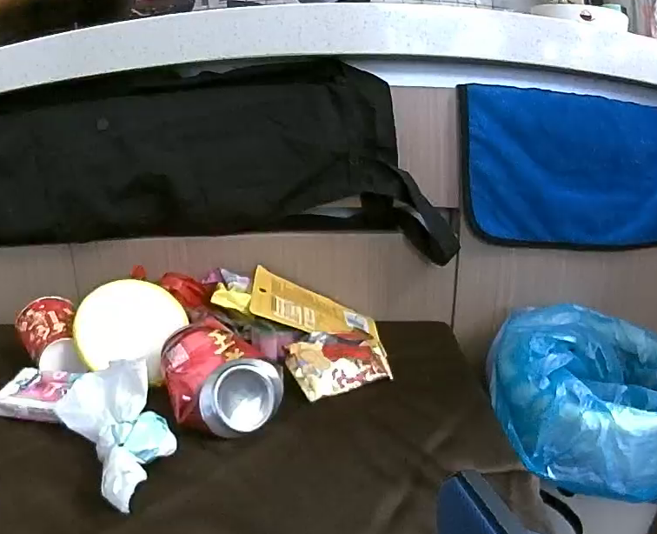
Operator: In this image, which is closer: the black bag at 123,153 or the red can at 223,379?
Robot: red can
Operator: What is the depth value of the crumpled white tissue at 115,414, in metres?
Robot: 0.347
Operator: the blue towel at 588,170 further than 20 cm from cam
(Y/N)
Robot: Y
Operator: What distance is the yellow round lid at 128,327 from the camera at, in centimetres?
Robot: 44.7
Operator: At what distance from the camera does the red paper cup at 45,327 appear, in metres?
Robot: 0.440
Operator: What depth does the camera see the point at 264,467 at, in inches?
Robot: 13.7
